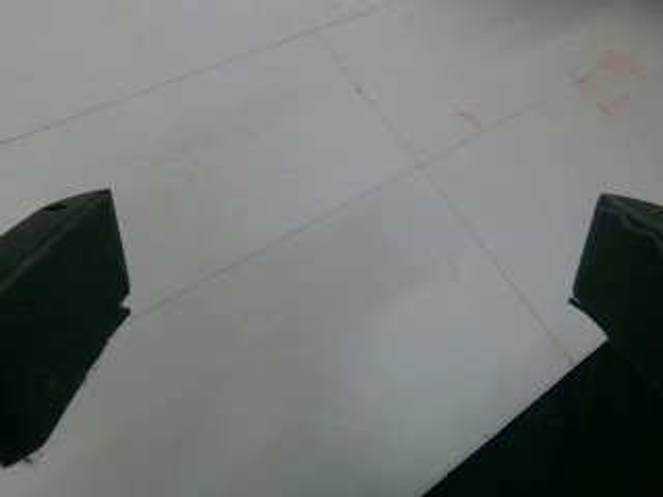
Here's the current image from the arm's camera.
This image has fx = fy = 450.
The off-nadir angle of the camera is 24 deg.
